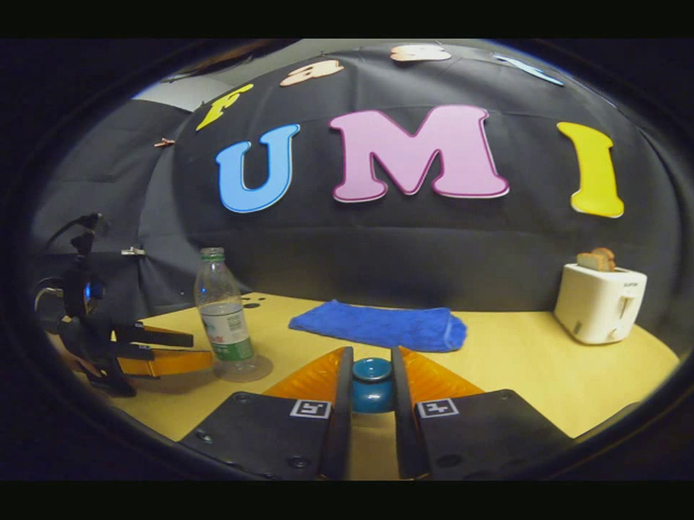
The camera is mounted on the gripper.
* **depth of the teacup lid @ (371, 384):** 10.3 cm.
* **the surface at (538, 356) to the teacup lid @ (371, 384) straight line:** 32.1 cm.
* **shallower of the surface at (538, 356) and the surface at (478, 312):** The surface at (538, 356).
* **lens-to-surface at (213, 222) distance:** 66.1 cm.
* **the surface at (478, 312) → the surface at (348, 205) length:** 41.6 cm.
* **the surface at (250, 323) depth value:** 46.5 cm.
